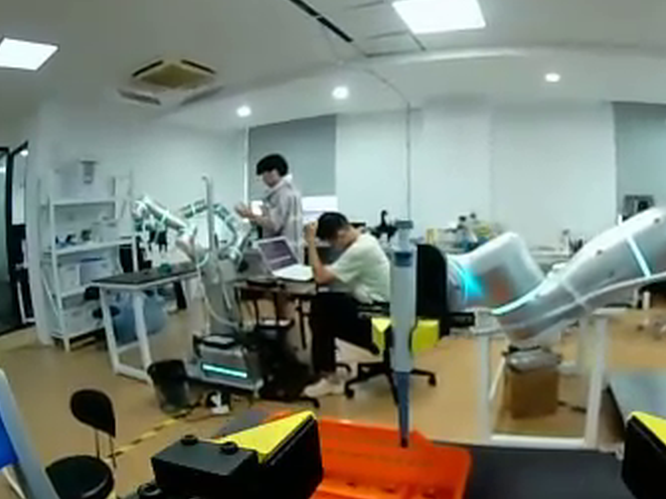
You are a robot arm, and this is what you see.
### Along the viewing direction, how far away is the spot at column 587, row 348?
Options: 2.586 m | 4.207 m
2.586 m

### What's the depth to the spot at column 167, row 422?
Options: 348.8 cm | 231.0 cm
231.0 cm

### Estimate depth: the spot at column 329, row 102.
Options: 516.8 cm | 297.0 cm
516.8 cm

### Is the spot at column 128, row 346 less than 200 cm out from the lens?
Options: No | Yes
No

